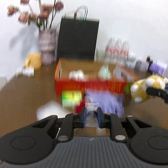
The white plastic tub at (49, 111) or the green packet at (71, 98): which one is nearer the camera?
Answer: Depth-wise, of the white plastic tub at (49, 111) and the green packet at (71, 98), the nearer is the white plastic tub.
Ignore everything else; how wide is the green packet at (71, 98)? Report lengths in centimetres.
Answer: The green packet at (71, 98) is approximately 6.3 cm in width.
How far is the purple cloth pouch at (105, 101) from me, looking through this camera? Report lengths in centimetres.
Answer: In camera coordinates, the purple cloth pouch at (105, 101) has a depth of 28.2 cm.
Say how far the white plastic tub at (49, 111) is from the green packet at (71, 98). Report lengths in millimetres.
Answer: The distance from the white plastic tub at (49, 111) to the green packet at (71, 98) is 99 mm.
